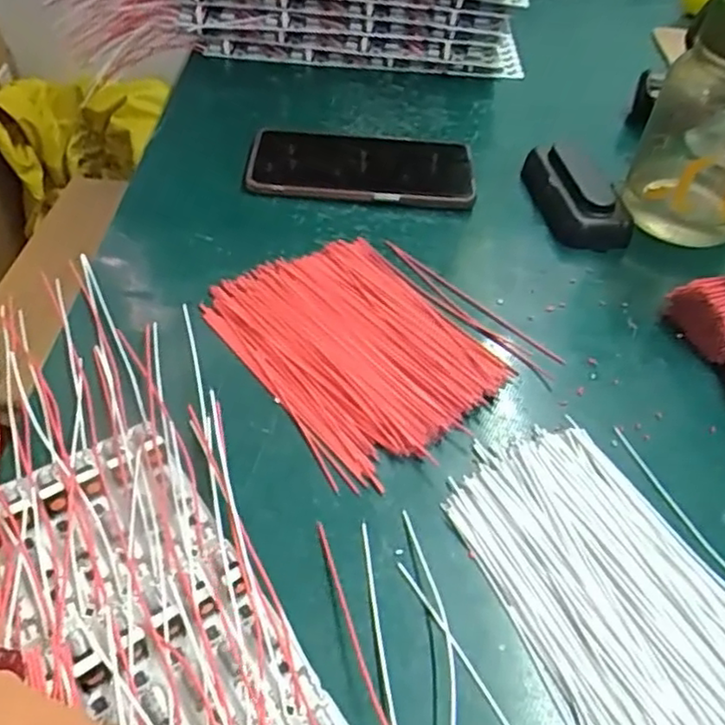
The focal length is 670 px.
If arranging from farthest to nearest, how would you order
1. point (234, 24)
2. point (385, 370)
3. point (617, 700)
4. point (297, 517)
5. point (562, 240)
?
point (234, 24)
point (562, 240)
point (385, 370)
point (297, 517)
point (617, 700)

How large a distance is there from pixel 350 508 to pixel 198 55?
501 millimetres

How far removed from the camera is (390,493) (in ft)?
1.034

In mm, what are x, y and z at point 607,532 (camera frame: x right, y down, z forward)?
(109, 76, 297)

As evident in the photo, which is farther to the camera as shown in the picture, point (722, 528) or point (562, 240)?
point (562, 240)

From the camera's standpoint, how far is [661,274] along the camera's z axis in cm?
45.4

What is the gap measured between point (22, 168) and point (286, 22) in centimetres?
90.5

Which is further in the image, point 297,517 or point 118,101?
point 118,101

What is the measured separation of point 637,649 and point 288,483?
0.536ft

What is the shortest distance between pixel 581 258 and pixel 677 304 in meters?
0.073

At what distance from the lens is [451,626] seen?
0.911 feet

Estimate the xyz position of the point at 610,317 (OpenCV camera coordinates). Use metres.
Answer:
(0.151, -0.028, 0.405)

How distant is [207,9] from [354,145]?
181 millimetres

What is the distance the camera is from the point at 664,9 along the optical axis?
767mm

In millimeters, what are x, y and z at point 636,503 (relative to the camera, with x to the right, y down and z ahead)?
(129, 66, 313)

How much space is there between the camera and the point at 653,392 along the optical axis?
0.370 m

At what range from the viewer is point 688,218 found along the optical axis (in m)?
0.457

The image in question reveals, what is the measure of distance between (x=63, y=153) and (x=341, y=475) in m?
1.299

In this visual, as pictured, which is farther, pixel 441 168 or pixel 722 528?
pixel 441 168

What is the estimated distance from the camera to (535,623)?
0.907 ft

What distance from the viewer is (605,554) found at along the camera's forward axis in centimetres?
29.0

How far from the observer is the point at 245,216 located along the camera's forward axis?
455 mm

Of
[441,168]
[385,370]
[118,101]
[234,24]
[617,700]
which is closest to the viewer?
[617,700]
